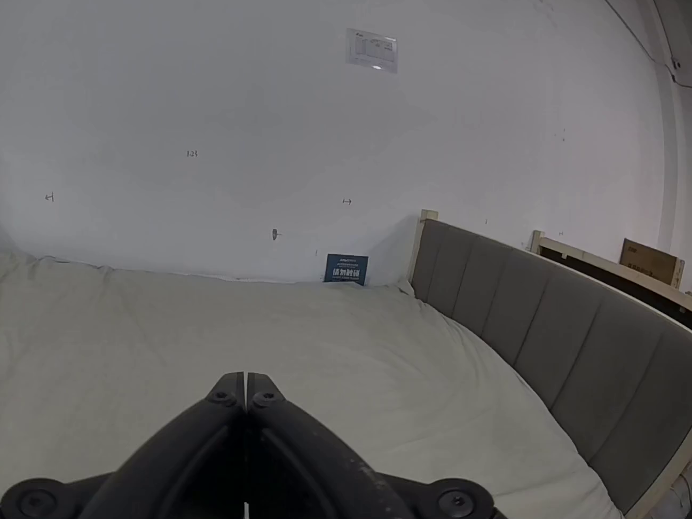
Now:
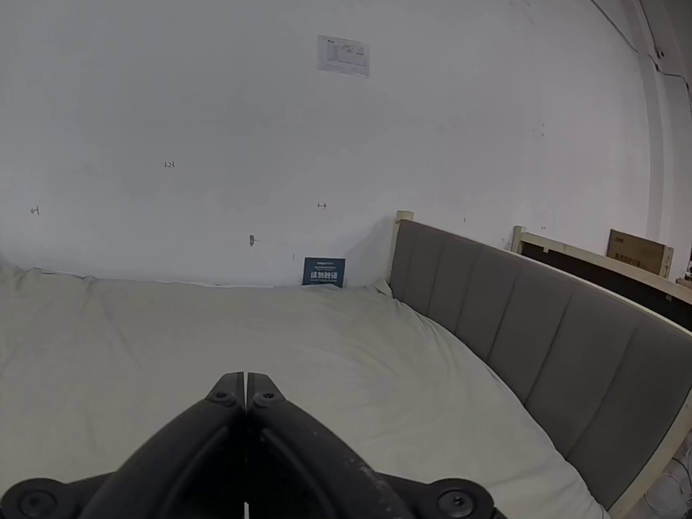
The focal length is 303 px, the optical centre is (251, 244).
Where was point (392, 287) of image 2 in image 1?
[414, 287]
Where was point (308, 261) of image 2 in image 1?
[331, 258]
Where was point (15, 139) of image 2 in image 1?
[31, 123]
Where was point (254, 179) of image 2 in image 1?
[279, 171]
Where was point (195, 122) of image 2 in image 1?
[220, 111]
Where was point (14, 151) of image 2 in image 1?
[30, 136]
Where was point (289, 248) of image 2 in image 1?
[311, 243]
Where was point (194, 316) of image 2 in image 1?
[217, 311]
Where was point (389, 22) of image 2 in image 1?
[418, 19]
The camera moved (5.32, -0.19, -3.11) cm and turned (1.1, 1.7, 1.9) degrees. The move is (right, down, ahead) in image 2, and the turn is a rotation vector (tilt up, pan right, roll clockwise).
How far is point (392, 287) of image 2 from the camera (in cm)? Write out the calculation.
Same point in image 1: (414, 287)
Lens distortion: too large to triangulate
Estimated depth ~ 111.6 cm
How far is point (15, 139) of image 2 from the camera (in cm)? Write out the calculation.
Same point in image 1: (31, 123)
Lens distortion: too large to triangulate
Estimated depth ~ 106.1 cm
